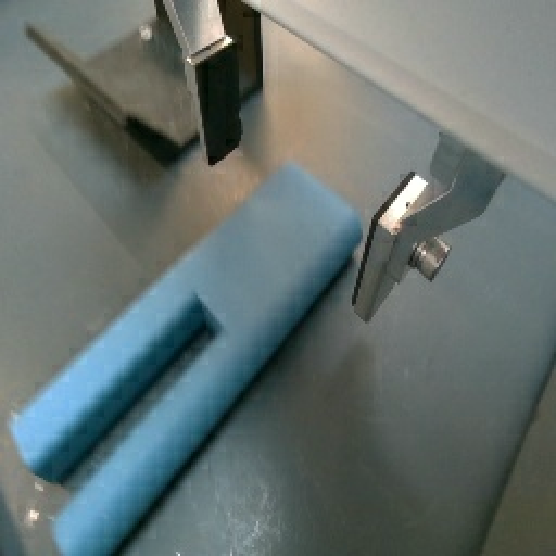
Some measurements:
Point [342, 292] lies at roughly 16.6 cm from the camera.
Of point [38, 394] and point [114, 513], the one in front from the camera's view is point [114, 513].
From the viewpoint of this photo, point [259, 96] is 24.1 cm away.
